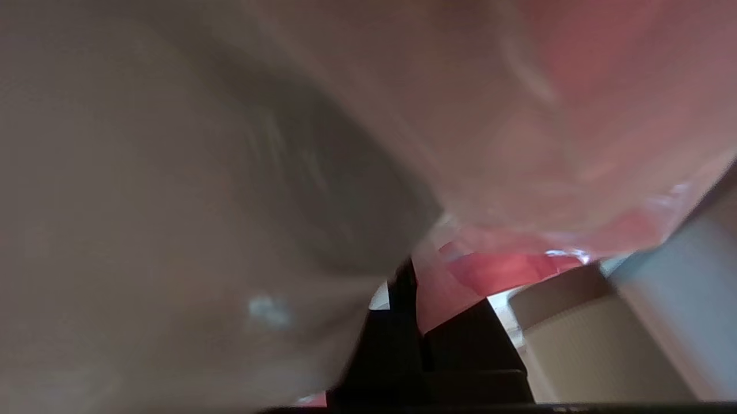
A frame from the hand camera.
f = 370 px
**Question:** Judge whether the spot at (705, 341) lies more than 60 inches away from the camera.
**Answer:** No

**Question:** How far into the scene is the spot at (522, 314), counting from the camera?
**Answer:** 34.3 inches

**Question:** whether the spot at (600, 349) is farther from the viewer than the spot at (707, 226)
**Answer:** Yes

**Question:** If I'm looking through this camera, how far away is the spot at (642, 335)?
**Answer:** 32.0 inches

**Question:** Estimate the distance from the camera to the spot at (579, 365).
**Answer:** 31.2 inches

